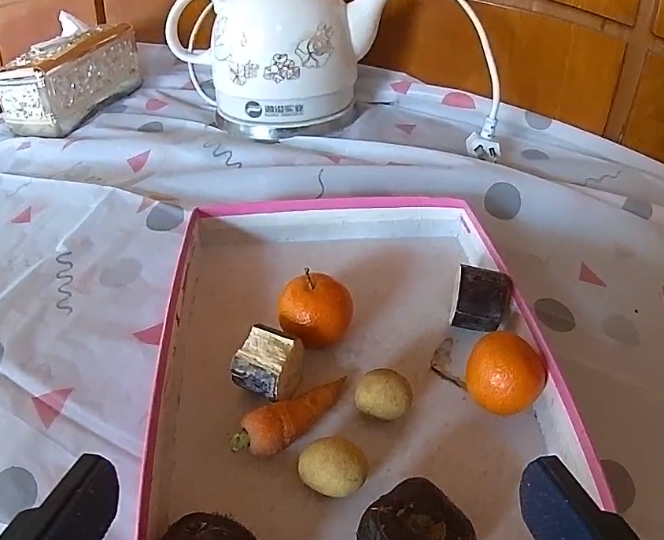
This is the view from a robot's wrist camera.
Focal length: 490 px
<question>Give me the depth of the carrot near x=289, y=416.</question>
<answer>Approximately 205 millimetres.</answer>
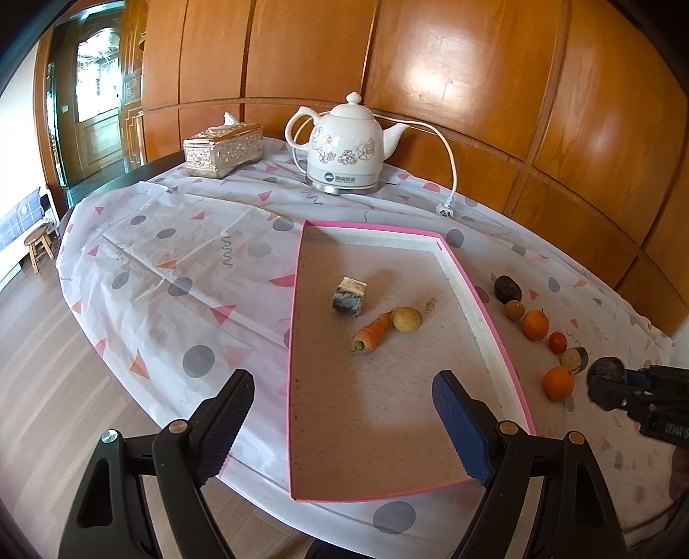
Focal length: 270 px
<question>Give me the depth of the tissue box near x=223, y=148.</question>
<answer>Approximately 455 millimetres.</answer>
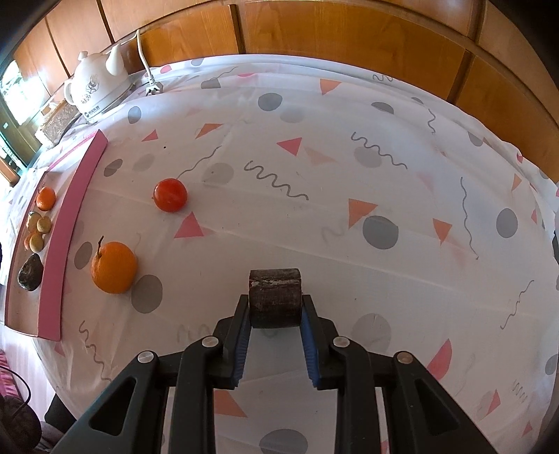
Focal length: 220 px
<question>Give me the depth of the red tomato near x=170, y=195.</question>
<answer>Approximately 158 millimetres.</answer>
